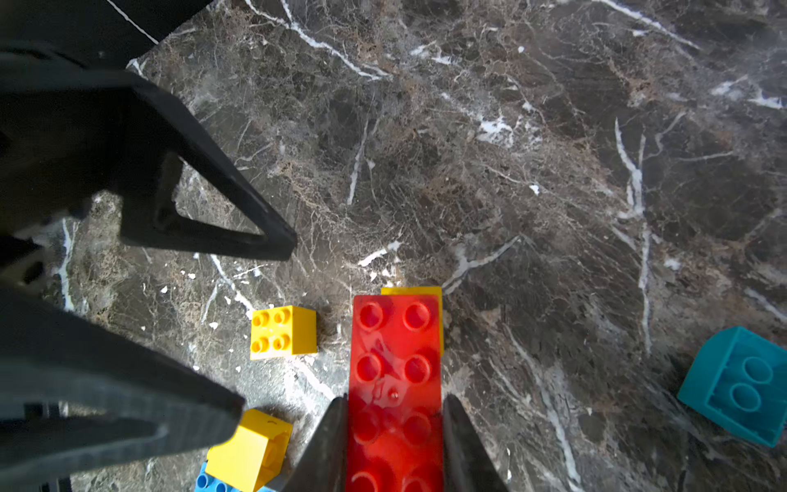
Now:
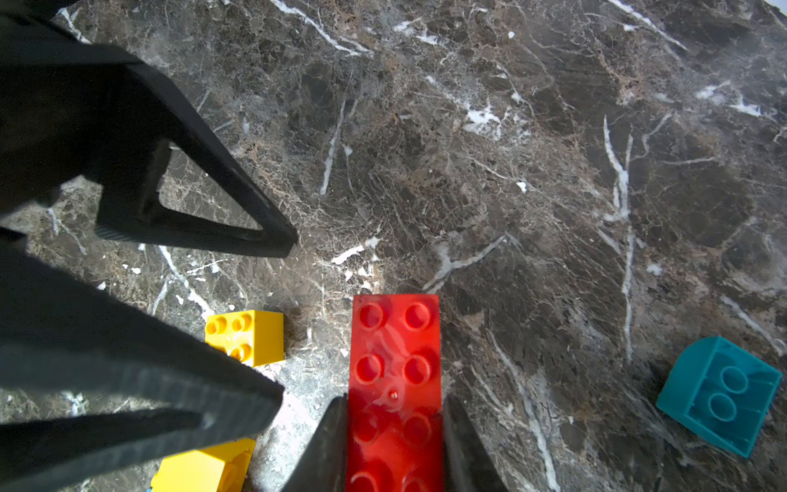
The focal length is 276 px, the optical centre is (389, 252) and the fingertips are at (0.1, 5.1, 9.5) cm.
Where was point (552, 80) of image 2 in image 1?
[562, 88]
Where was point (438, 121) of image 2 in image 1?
[453, 133]
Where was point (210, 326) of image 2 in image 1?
[255, 320]
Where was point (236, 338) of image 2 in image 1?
[277, 330]
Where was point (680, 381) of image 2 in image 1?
[701, 372]
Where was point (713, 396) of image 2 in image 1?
[735, 386]
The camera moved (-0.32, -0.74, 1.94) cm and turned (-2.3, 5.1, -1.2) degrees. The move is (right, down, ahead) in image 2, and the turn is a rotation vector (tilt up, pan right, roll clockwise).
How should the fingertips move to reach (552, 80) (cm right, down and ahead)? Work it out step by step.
Same point in image 1: (562, 88)
Lens distortion: small
With the camera's turn undone = (562, 88) rotated by (2.3, -5.1, 1.2) degrees = (536, 85)
Parallax in x = 536 − 552 = -16 px
Pixels from centre = 536 − 389 = 147 px
Depth = (focal length × move right − pixels from centre × move ahead) / parallax = (276 × (-0.32) − 147 × 1.94) / (-16) = (-88.32 − 285.18) / (-16) = -373.5 / (-16) = 23.3 cm
Right of the camera ≈ 13.8 cm
Down from the camera ≈ -13.6 cm
Offset = (right, down, depth) − fingertips = (13.8, -13.6, 23.3) − (0.1, 5.1, 9.5) = (13.7, -18.7, 13.8) cm
Between the fingers? no
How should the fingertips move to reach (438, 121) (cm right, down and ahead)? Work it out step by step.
Same point in image 1: (453, 133)
Lens distortion: small
With the camera's turn undone = (453, 133) rotated by (2.3, -5.1, 1.2) degrees = (431, 123)
Parallax in x = 431 − 438 = -7 px, too small to triangulate
Estimated depth ≈ 23.0 cm
Right of the camera ≈ 4.1 cm
Down from the camera ≈ -10.2 cm
Offset = (right, down, depth) − fingertips = (4.1, -10.2, 23.0) − (0.1, 5.1, 9.5) = (4.0, -15.3, 13.5) cm
Between the fingers? no
